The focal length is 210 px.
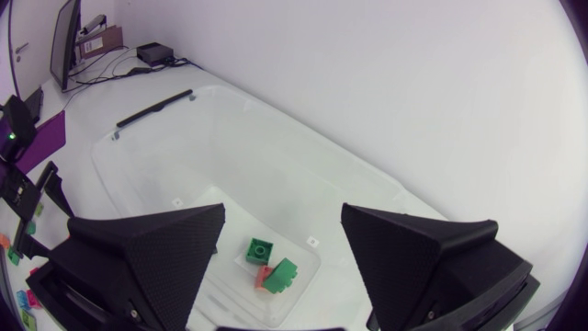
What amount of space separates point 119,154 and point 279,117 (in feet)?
0.616

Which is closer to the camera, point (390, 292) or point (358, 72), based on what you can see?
point (390, 292)

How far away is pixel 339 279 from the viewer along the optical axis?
0.272 meters

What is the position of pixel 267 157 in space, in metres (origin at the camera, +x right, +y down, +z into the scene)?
(-0.022, 0.003, 0.260)

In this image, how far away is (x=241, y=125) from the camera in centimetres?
26.2

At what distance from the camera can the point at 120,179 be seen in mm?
183

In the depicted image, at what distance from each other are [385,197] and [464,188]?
1.203 ft

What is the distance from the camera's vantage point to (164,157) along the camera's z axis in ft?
0.782

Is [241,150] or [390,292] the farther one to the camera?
[241,150]

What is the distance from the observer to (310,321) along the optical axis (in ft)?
0.711

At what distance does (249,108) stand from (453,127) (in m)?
0.406

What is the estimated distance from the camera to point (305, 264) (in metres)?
0.283

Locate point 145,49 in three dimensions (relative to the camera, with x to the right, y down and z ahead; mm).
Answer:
(-654, -495, 723)

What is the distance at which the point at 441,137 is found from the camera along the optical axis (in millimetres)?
360

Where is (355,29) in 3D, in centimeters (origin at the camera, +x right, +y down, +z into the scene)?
(14.9, -26.8, 37.3)

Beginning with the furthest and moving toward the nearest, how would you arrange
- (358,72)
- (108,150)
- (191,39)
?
(191,39), (358,72), (108,150)

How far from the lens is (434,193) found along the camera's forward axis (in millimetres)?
419

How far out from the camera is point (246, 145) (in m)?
0.272

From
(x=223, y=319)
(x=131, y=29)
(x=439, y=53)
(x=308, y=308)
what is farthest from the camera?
(x=131, y=29)

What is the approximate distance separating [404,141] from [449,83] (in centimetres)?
17.2

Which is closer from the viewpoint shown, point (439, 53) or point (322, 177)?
point (322, 177)

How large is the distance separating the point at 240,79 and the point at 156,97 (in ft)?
0.910

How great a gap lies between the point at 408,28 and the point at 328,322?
52.2 cm
